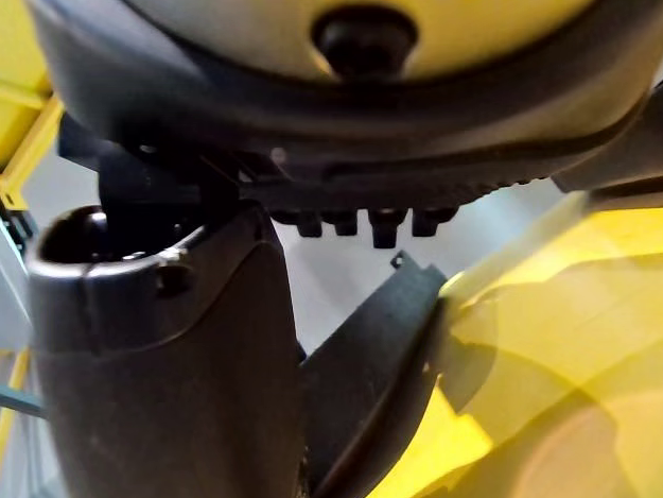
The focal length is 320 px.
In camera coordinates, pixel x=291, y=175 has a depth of 6.1 cm.
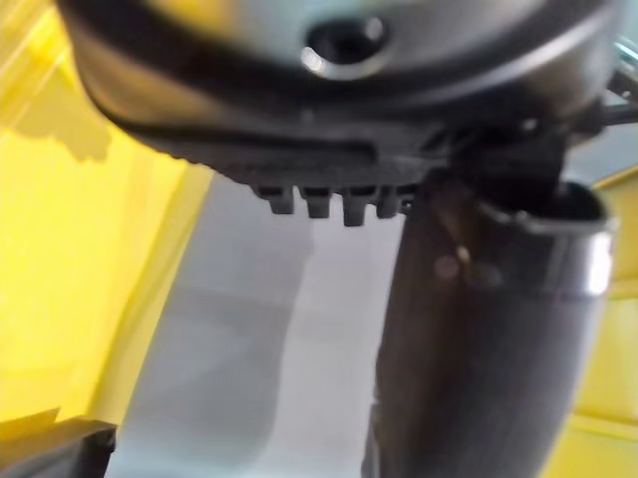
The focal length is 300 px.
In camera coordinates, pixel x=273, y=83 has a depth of 4.5 cm.
